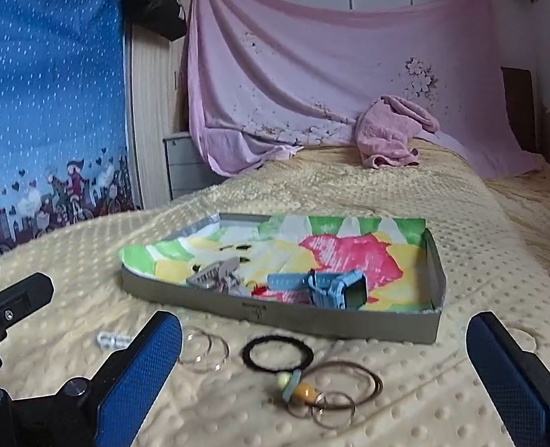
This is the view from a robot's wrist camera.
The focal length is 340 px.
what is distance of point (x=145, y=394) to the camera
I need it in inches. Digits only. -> 3.2
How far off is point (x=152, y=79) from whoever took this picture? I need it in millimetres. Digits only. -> 1451
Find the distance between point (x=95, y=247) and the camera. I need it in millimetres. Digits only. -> 467
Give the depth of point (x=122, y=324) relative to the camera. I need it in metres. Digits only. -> 0.296
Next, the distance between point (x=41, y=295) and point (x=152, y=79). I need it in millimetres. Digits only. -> 1556
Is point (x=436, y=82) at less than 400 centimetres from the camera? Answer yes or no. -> Yes.
